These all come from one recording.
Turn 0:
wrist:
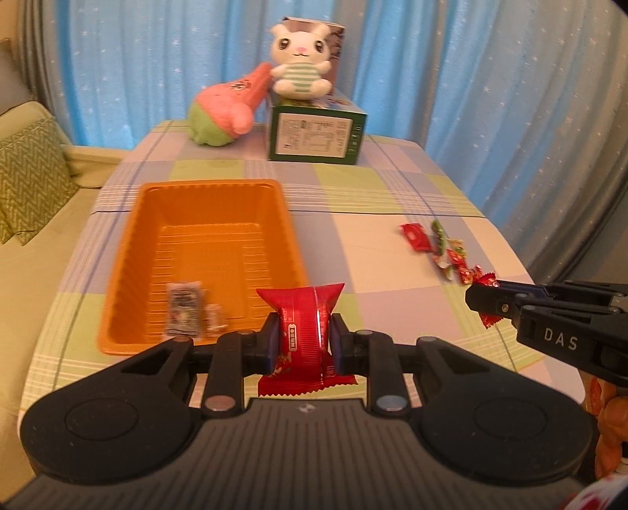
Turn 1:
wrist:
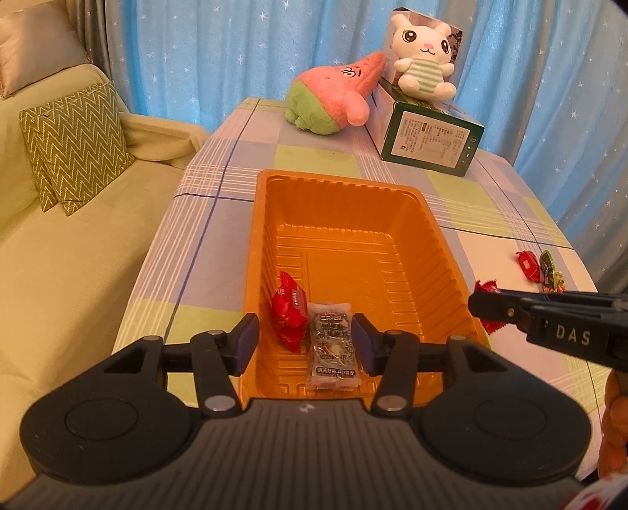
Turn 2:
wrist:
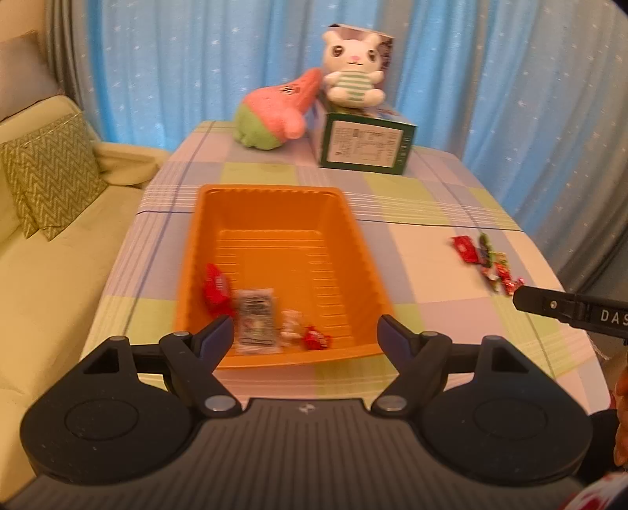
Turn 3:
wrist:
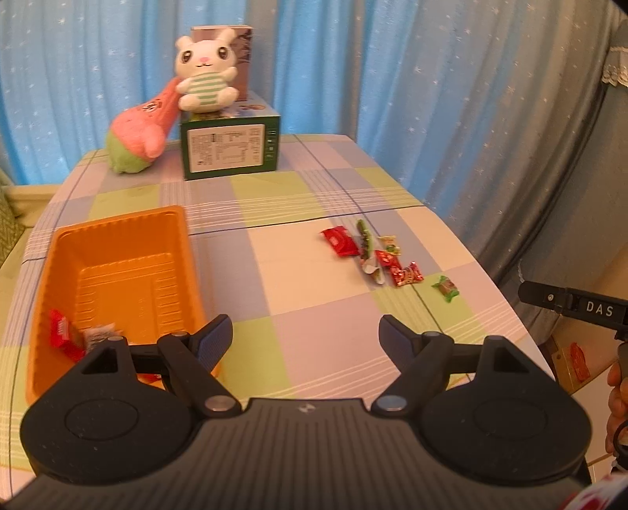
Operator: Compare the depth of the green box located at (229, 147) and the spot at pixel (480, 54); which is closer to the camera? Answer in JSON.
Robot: {"value": "green box located at (229, 147)"}
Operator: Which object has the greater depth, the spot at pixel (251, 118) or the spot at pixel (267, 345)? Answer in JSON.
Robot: {"value": "spot at pixel (251, 118)"}
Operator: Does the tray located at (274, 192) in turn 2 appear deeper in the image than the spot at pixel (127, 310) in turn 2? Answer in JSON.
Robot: {"value": true}
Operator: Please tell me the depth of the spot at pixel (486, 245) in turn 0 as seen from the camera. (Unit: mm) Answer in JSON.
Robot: {"value_mm": 515}
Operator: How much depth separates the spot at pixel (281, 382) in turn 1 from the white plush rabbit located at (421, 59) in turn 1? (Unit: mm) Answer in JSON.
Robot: {"value_mm": 193}
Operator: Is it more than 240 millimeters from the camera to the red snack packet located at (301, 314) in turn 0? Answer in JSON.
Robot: {"value": false}
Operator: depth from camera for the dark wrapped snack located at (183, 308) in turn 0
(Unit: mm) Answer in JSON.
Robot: {"value_mm": 300}
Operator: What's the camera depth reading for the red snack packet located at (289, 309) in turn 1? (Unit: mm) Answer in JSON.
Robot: {"value_mm": 232}
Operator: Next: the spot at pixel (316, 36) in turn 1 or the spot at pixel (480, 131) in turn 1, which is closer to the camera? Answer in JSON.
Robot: {"value": "spot at pixel (480, 131) in turn 1"}
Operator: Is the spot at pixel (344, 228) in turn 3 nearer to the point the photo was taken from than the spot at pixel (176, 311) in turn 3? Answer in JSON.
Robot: {"value": false}
